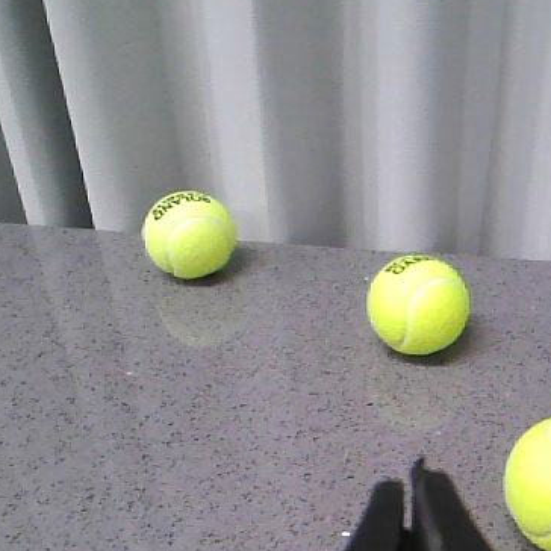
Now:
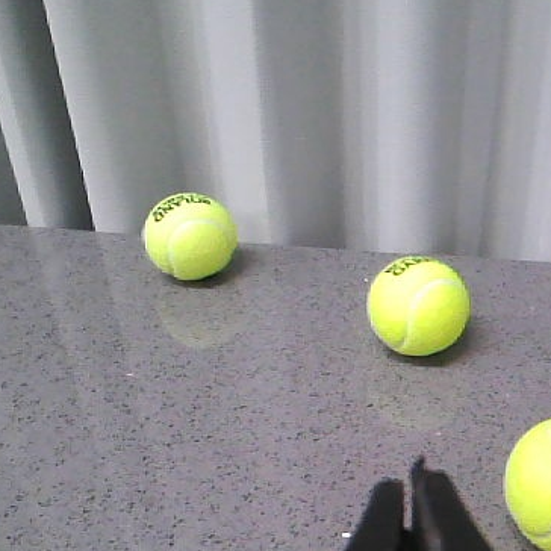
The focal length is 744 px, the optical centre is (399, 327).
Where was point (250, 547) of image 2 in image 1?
[249, 546]
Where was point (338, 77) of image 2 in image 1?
[338, 76]
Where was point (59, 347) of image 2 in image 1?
[59, 345]
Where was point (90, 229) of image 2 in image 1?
[89, 227]
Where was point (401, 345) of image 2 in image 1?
[401, 344]
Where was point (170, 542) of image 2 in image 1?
[169, 541]
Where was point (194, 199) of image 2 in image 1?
[194, 197]
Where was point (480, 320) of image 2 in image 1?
[480, 319]
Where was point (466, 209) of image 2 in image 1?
[467, 208]
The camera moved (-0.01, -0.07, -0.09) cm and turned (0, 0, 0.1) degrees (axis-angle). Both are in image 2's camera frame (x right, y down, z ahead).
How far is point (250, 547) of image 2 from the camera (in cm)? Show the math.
Match in image 1: (249, 546)
Lens distortion: small
Without the rotation = (249, 546) rotated by (0, 0, -0.1) degrees = (249, 546)
Disparity in x = 249 - 250 = -1 px, too small to triangulate
Estimated depth ≈ 36.6 cm
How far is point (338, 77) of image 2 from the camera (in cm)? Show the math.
Match in image 1: (338, 76)
Lens distortion: small
Without the rotation = (338, 76) rotated by (0, 0, -0.1) degrees = (338, 76)
Disparity in y = 76 - 77 = -1 px, too small to triangulate
Estimated depth ≈ 59.9 cm
